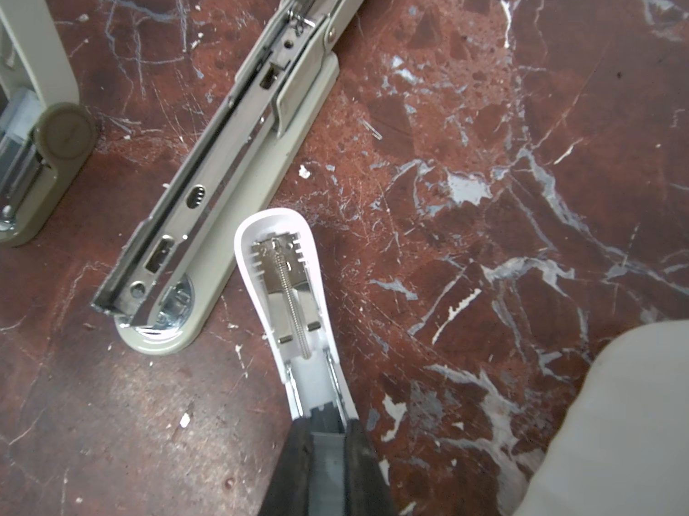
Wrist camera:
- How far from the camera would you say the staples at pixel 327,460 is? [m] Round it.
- roughly 0.08 m
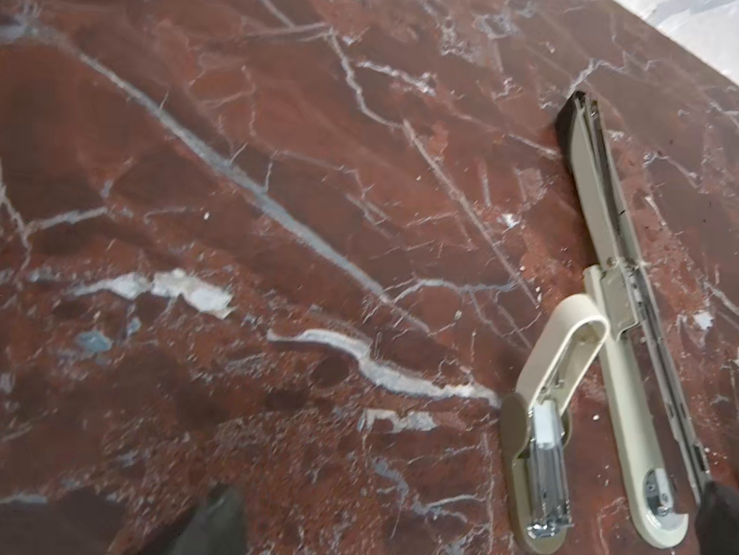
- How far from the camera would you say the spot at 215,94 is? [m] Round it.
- roughly 0.27 m
